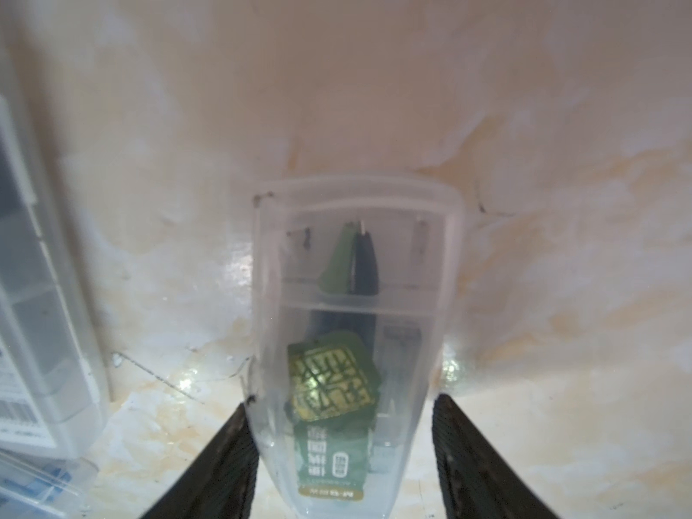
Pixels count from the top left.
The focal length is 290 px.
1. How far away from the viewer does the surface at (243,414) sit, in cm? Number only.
8.8
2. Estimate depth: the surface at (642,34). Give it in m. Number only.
0.049
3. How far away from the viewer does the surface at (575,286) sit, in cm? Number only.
7.5
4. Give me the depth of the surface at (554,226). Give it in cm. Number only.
6.7
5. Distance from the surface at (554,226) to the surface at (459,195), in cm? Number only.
2.4
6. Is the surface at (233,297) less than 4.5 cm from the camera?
No.
